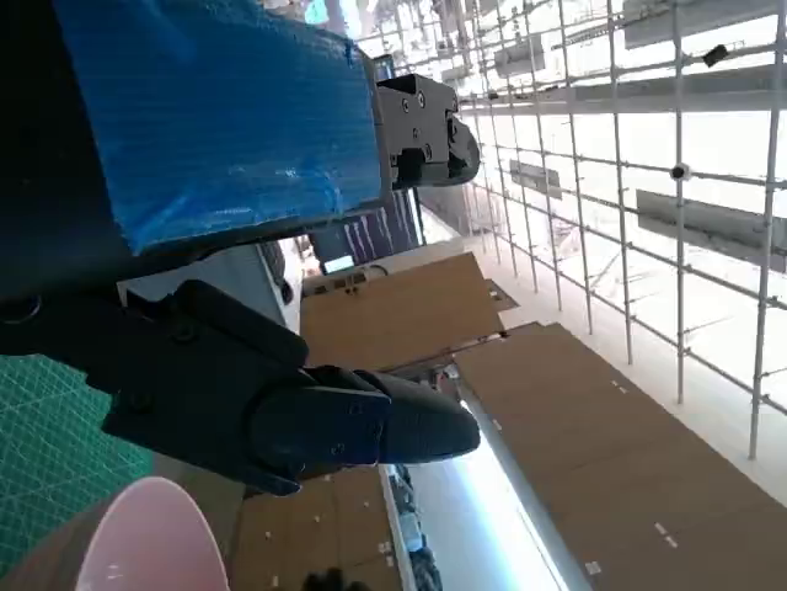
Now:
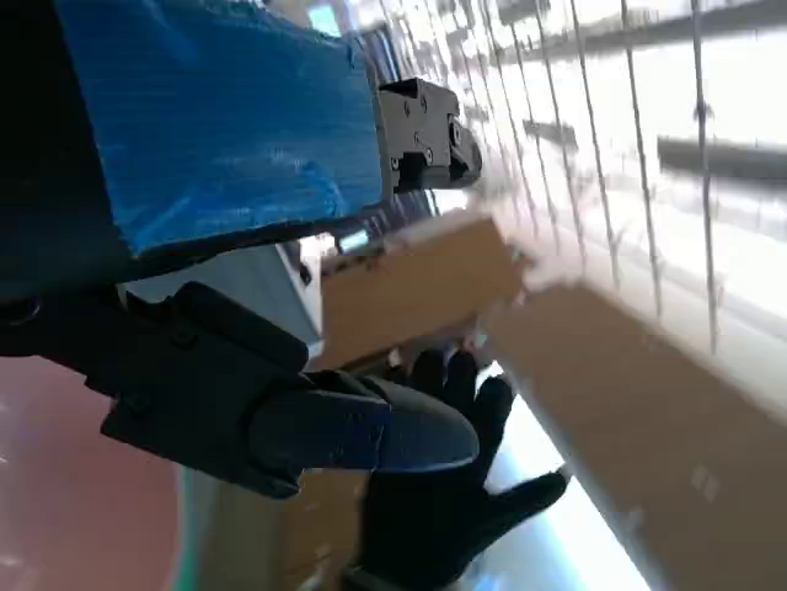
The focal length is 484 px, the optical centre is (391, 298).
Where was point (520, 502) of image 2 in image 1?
moved
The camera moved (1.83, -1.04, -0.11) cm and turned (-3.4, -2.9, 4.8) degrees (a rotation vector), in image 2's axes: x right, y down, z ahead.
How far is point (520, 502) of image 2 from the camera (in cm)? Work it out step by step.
Match in image 1: it moved, so can't triangulate
Depth ≈ 32.7 cm
